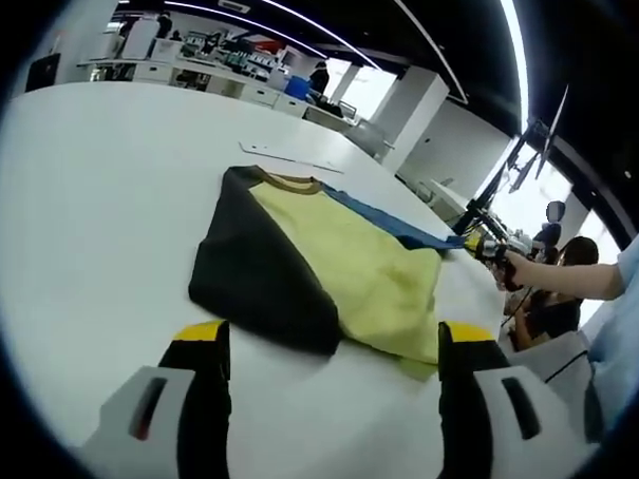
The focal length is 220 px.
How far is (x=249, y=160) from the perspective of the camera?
39.0cm

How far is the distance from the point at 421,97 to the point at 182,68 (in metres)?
3.82

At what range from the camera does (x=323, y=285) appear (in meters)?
0.22

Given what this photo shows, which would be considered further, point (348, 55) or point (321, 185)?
point (348, 55)

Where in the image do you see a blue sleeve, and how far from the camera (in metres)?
(390,224), 0.458 metres

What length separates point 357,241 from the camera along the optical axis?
1.095 feet

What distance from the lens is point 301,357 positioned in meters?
0.17

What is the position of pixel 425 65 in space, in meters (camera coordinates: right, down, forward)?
(2.051, -3.442, 3.039)

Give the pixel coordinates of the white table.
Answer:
(110, 215)

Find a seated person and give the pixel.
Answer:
(559, 299)

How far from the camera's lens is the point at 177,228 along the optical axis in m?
0.20

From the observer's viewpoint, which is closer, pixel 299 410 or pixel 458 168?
pixel 299 410

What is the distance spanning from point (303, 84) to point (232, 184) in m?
2.36

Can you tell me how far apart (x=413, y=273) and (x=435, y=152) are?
5.04 metres

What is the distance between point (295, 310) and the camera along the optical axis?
16.8 centimetres

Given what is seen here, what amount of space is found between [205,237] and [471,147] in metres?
5.16

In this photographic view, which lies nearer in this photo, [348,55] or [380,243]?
[380,243]

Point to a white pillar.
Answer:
(416, 116)

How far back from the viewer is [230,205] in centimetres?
24.1

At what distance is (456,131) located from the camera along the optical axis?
379.5 centimetres

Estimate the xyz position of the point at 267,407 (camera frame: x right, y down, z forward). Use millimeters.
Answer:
(-38, 118, 120)
